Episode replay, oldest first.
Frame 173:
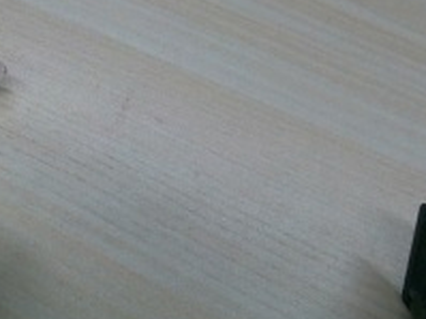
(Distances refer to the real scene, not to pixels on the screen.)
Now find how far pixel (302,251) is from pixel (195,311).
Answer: It's about 0.03 m.
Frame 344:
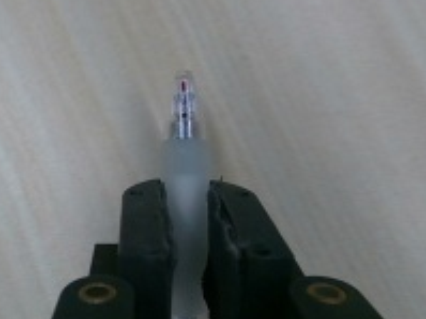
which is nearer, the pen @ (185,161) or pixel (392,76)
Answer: The pen @ (185,161) is nearer.
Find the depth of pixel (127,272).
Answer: Around 0.07 m.
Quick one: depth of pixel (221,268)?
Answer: Roughly 0.08 m.
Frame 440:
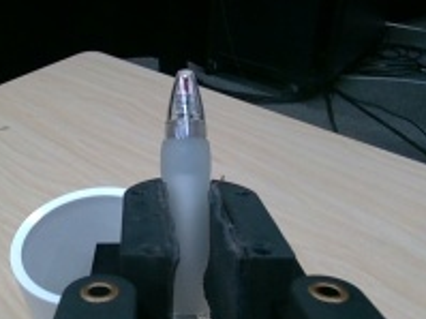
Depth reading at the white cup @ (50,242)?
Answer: Maybe 0.25 m.
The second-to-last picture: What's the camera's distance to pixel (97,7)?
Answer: About 0.13 m from the camera.
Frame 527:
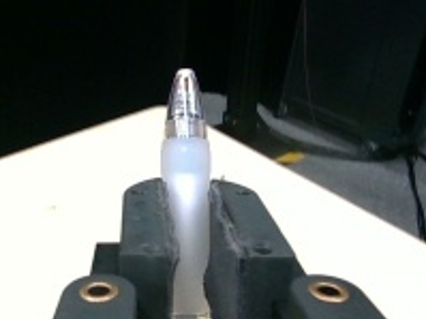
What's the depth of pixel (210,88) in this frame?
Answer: I'd say 1.70 m.
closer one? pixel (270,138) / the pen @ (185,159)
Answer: The pen @ (185,159) is nearer the lens.
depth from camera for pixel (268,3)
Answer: 1.61 m.
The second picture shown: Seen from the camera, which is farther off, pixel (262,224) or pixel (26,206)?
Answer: That would be pixel (26,206).
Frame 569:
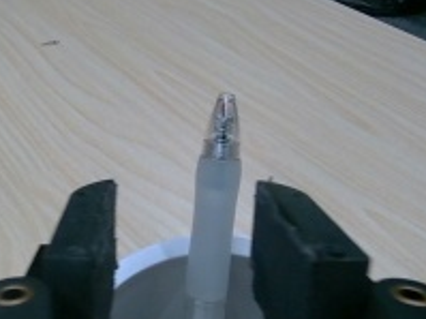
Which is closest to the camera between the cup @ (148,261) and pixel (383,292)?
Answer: Pixel (383,292).
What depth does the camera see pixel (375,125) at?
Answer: I'd say 0.32 m.
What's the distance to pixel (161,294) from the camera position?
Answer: Pixel (161,294) sits about 0.14 m away.
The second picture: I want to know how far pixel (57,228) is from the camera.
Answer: 0.12 m from the camera.
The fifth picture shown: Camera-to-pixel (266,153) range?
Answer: The depth is 0.30 m.
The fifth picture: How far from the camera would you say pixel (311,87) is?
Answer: The camera is 0.35 m from pixel (311,87).
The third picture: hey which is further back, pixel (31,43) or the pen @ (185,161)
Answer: Pixel (31,43) is the farther one.
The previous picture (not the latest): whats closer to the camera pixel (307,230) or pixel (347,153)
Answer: Pixel (307,230) is closer to the camera.
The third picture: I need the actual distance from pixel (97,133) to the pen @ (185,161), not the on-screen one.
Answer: My estimate is 0.42 m.
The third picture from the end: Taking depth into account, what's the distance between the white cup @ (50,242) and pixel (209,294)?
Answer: About 0.19 m.
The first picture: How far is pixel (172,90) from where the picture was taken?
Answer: That's 0.12 m.
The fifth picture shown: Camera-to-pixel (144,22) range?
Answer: Estimated at 0.40 m.
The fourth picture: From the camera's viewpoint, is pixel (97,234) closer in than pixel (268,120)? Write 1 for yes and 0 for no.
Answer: 1
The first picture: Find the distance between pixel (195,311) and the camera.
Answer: Around 0.10 m.
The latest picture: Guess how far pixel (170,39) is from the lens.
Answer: It's 0.39 m away.
